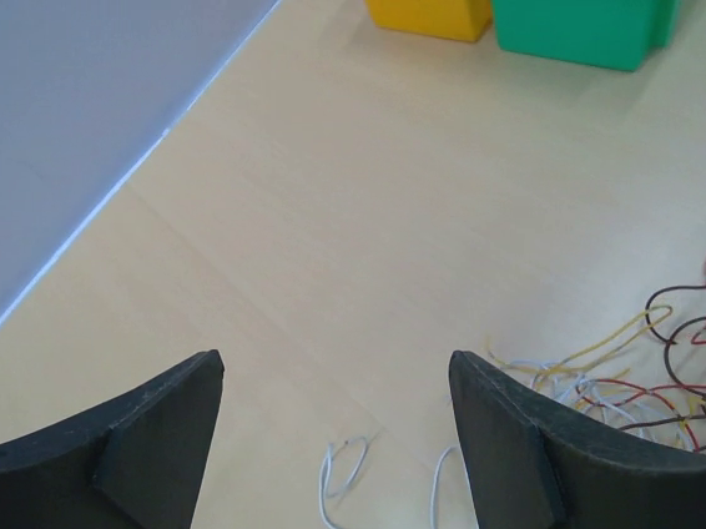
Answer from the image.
To bring the tool in line with the yellow bin at (454,19), nudge it right.
The approach depth from the fingertips to the yellow bin at (454,19) is about 12.6 inches.
The along-axis distance from the fingertips to the small green bin at (613,34) works out to 9.7 inches.
The side offset from the fingertips to the small green bin at (613,34) works out to 6.7 inches right.
